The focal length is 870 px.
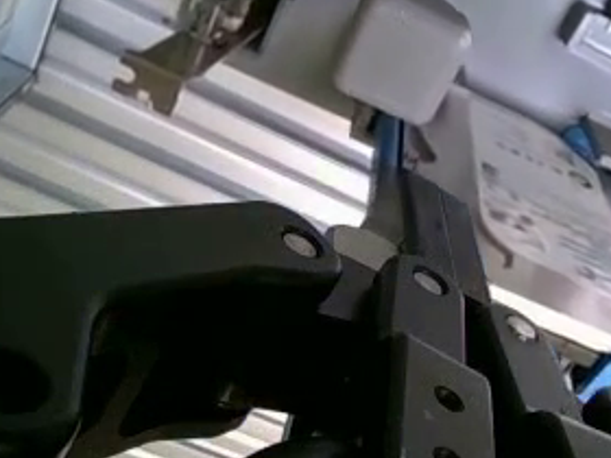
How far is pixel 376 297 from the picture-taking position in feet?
0.37

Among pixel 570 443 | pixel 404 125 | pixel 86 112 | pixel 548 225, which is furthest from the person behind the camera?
pixel 86 112

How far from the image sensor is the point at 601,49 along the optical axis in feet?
1.11

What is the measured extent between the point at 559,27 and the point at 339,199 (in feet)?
0.41

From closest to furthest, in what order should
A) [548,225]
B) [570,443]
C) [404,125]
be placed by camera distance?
[570,443], [548,225], [404,125]

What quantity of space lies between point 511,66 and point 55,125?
20.1cm

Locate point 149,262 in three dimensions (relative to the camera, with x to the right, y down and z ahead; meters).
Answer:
(-0.017, 0.004, 0.095)

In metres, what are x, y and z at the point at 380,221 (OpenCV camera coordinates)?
(0.013, -0.001, 0.150)

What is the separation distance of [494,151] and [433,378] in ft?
0.76

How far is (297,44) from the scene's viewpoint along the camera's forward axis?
0.36 metres

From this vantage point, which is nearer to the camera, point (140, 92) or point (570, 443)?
point (570, 443)

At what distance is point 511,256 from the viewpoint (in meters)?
0.26

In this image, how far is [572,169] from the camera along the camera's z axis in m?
0.33

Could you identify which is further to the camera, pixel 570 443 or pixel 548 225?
pixel 548 225

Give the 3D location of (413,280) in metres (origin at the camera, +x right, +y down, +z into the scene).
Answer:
(0.015, 0.007, 0.116)

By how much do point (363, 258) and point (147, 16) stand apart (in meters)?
0.26

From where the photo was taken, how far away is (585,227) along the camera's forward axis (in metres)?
0.30

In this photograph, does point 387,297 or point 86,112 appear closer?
point 387,297

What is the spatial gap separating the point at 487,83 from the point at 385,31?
0.514 ft

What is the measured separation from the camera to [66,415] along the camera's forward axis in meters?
0.07

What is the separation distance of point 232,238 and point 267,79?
0.27 m

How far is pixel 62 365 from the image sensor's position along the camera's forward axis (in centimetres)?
7.6

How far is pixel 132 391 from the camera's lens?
0.323 ft
